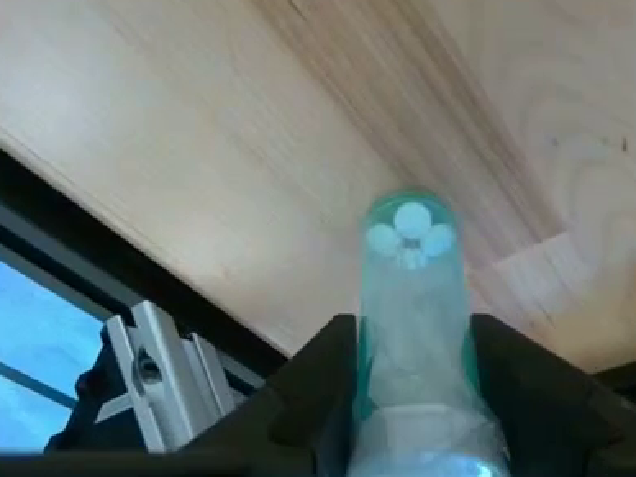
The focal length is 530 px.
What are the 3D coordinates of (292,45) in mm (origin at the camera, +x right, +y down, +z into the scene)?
(-4, -35, 97)

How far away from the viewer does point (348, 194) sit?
0.392 ft

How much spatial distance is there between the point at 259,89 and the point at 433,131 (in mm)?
35

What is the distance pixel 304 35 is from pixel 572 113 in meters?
0.05

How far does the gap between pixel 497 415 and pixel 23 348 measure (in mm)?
1637

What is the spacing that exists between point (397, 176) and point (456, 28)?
0.03 m

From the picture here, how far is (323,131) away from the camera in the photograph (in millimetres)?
109

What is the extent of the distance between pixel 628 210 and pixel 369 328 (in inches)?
2.65

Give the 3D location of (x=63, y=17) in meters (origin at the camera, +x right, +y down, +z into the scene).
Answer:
(-0.045, -0.040, 0.099)

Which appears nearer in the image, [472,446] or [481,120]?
[472,446]

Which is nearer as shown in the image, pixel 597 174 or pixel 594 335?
pixel 597 174

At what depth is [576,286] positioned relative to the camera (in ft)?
0.43

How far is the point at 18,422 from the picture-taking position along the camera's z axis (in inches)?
68.49

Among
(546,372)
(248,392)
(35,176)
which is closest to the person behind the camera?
(546,372)

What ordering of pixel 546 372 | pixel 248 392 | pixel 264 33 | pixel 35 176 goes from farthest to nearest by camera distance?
pixel 248 392 > pixel 35 176 > pixel 264 33 > pixel 546 372

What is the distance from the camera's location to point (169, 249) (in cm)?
13.9

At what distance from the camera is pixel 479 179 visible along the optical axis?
0.11 meters

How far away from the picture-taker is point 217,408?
0.15m

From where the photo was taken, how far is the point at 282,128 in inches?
4.32

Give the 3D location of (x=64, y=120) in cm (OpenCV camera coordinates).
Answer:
(-5.2, -2.5, 11.5)

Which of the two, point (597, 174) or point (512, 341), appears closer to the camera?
point (512, 341)

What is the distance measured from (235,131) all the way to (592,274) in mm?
93

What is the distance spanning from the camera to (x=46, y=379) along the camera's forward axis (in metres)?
1.58
